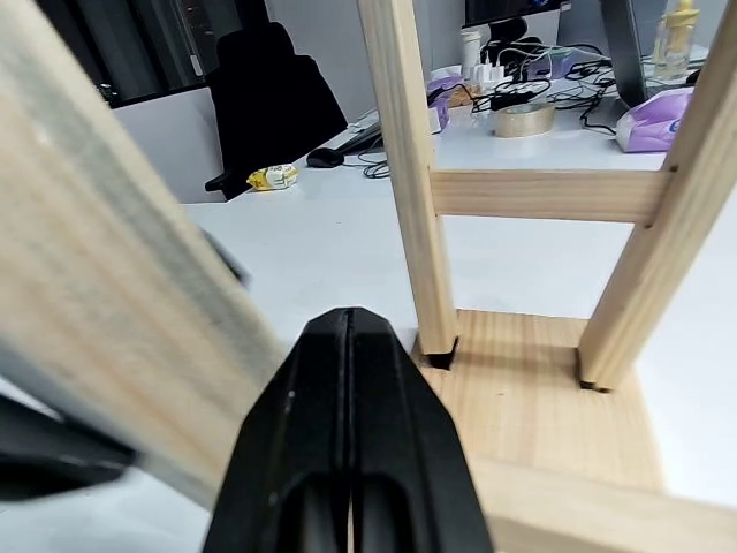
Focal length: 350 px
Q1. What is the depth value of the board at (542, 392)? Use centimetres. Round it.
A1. 22 cm

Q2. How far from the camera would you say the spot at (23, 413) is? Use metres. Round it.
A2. 0.08 m

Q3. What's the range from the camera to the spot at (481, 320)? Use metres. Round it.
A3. 0.29 m

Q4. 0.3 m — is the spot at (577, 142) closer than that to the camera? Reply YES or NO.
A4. NO

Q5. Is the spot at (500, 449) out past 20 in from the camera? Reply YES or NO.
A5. NO

